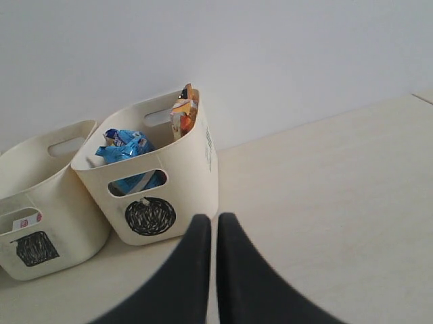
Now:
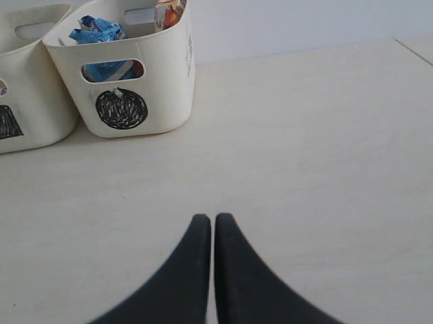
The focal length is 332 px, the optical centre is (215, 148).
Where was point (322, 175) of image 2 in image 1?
[370, 263]
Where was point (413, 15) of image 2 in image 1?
[424, 69]
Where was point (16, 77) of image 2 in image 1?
[49, 204]
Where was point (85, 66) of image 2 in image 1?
[112, 182]
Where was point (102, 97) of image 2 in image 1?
[130, 208]
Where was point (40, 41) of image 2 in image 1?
[69, 166]
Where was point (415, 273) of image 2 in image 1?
out of view
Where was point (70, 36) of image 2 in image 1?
[96, 153]
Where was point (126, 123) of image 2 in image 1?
[156, 228]
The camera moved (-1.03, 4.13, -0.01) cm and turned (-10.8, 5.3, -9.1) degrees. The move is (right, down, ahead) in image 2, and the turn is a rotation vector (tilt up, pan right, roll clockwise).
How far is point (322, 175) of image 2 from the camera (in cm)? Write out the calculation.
Same point in image 1: (370, 263)
Lens distortion: small
Corrected for the turn = (370, 263) rotated by (10.8, -5.3, 9.1) degrees = (314, 212)
Parallax in y = 212 - 175 = 37 px
Pixels from centre = 212 - 148 = 64 px
Depth = (focal length × move down - pixels from centre × move ahead) / parallax = (332 × 4.13 - 64 × (-0.01)) / 37 = (1371.16 - (-0.64)) / 37 = 1371.8 / 37 = 37.1 cm
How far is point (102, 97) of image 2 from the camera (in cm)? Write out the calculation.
Same point in image 1: (130, 208)
Lens distortion: small
Corrected for the turn = (130, 208) rotated by (10.8, -5.3, 9.1) degrees = (94, 129)
Parallax in y = 129 - 97 = 32 px
Pixels from centre = 129 - 148 = -19 px
Depth = (focal length × move down - pixels from centre × move ahead) / parallax = (332 × 4.13 - (-19) × (-0.01)) / 32 = (1371.16 - 0.19) / 32 = 1370.97 / 32 = 42.8 cm
